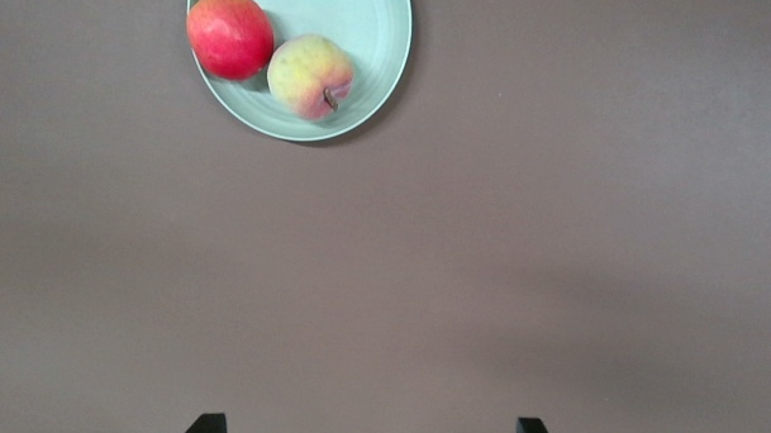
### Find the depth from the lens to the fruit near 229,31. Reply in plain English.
The fruit near 229,31 is at a depth of 451mm.

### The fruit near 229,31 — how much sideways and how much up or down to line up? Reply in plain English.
Centering the claw on the fruit near 229,31 means moving it 152mm left and 226mm up.

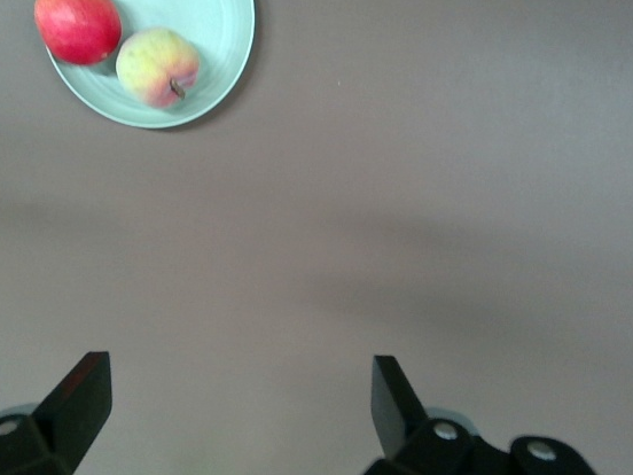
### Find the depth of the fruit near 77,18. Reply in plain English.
The fruit near 77,18 is at a depth of 422mm.

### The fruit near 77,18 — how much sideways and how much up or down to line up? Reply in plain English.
Centering the claw on the fruit near 77,18 means moving it 176mm left and 203mm up.

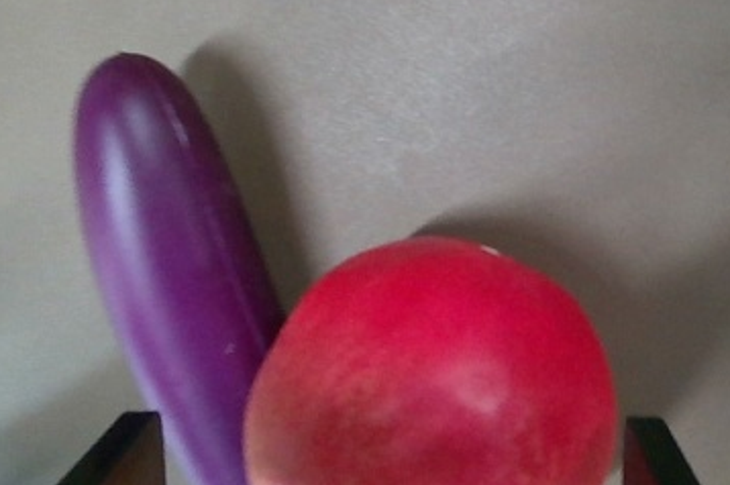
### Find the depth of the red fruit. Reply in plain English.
The red fruit is at a depth of 145mm.

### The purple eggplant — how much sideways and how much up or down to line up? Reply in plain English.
Centering the claw on the purple eggplant means moving it 52mm left and 30mm up.

